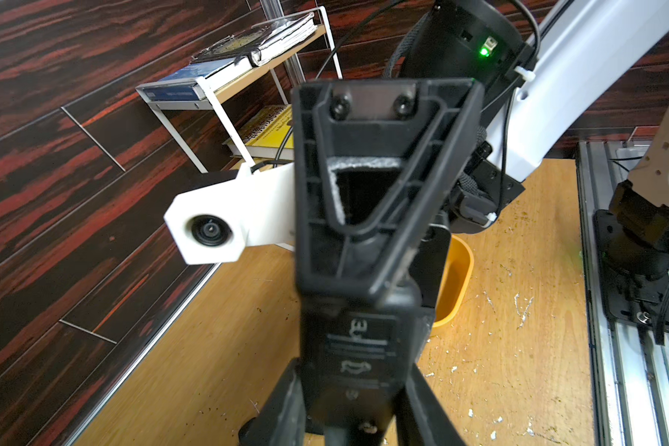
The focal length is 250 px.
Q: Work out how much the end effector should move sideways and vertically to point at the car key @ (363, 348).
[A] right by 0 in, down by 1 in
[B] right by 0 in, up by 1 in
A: B
